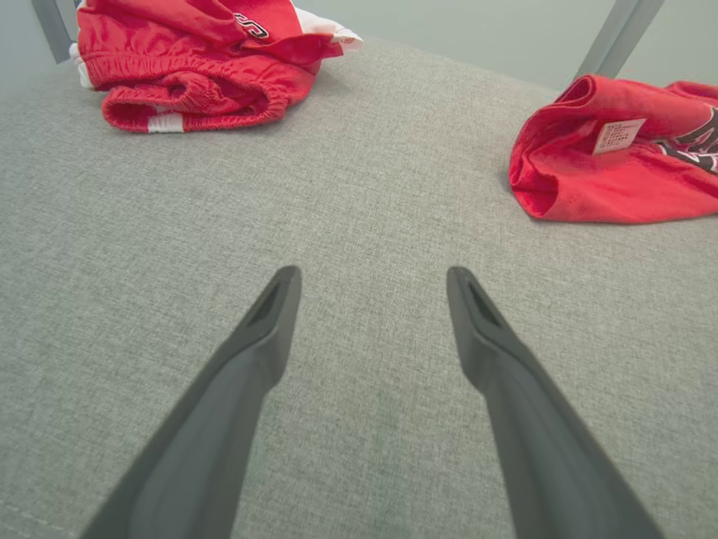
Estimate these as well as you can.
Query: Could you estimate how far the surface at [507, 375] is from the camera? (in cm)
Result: 7.6cm
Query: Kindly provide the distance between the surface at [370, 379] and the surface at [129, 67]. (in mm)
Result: 218mm
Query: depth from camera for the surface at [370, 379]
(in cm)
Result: 14.7cm
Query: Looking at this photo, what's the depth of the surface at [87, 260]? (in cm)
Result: 15.8cm
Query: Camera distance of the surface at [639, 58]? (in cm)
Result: 57.9cm
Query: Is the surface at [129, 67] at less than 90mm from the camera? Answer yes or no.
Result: no
